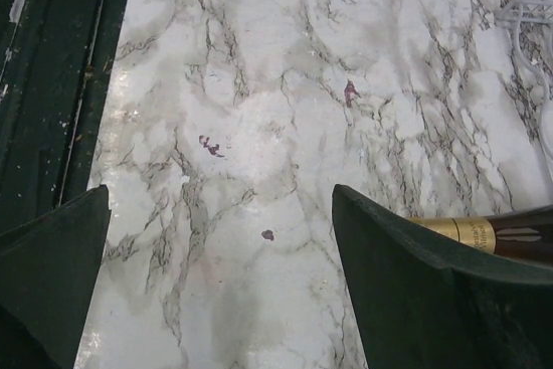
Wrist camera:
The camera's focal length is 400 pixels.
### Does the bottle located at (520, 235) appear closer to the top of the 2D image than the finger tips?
No.

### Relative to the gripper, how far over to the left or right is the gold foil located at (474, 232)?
Right: 17.3cm.

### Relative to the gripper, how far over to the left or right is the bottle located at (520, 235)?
Right: 20.5cm.

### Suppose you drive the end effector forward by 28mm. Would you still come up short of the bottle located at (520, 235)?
Yes.

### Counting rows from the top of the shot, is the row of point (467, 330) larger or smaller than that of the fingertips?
Larger.

